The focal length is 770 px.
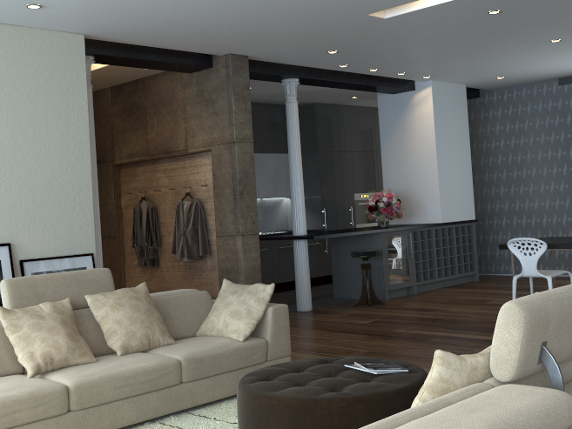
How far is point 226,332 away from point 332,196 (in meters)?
7.55

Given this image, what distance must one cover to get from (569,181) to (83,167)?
765 cm

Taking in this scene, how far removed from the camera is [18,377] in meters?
4.57

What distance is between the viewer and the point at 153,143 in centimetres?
933

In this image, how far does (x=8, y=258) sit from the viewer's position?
6.40 m

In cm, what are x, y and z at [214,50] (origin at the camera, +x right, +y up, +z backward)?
(-75, 174, -807)

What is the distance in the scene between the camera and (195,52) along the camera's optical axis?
27.3 ft

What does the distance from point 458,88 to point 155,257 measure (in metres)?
5.27

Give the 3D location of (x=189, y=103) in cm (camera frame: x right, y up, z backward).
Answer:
(-111, 128, -882)

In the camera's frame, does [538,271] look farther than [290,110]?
No

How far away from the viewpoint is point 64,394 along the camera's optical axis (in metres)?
4.35

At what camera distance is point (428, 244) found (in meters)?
11.1

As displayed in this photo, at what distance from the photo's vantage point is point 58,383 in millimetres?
4409

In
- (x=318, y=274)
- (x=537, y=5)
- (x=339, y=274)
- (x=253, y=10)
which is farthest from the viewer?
(x=318, y=274)

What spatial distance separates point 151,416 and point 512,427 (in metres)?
3.15

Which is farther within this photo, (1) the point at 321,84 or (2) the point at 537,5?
(1) the point at 321,84

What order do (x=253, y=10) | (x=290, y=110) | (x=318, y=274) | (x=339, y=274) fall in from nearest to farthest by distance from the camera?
(x=253, y=10)
(x=290, y=110)
(x=339, y=274)
(x=318, y=274)

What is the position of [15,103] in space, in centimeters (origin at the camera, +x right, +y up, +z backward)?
(-231, 95, -652)

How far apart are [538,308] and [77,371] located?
120 inches

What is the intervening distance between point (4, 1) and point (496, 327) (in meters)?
4.80

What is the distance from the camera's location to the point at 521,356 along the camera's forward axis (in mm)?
2456

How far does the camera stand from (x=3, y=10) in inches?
239

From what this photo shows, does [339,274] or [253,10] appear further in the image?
[339,274]
